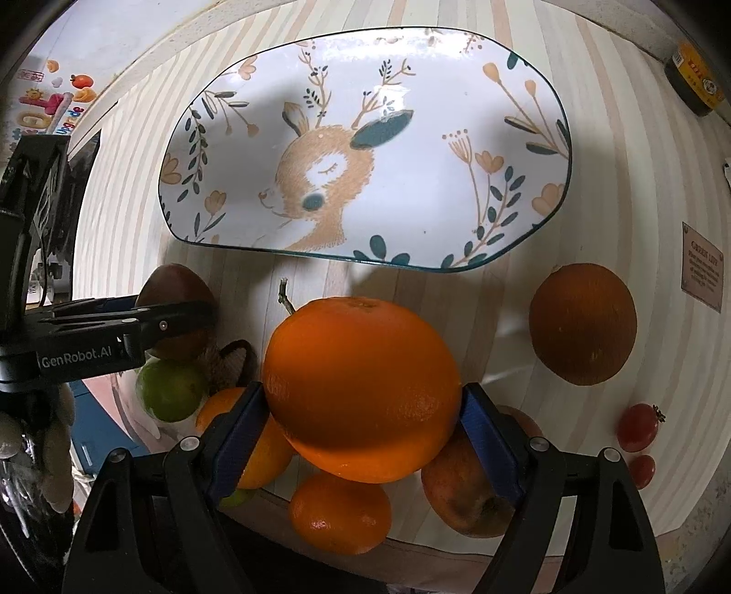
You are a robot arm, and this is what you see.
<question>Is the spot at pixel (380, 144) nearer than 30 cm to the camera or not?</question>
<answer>yes</answer>
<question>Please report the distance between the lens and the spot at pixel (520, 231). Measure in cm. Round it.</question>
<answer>approx. 10 cm</answer>
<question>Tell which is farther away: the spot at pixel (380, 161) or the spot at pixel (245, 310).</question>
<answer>the spot at pixel (245, 310)</answer>
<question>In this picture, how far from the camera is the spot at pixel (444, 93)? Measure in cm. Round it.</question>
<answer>approx. 12 cm</answer>
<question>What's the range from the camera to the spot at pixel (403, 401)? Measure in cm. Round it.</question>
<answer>approx. 9 cm</answer>
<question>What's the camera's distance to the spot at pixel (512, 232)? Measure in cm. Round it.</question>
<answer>approx. 11 cm</answer>
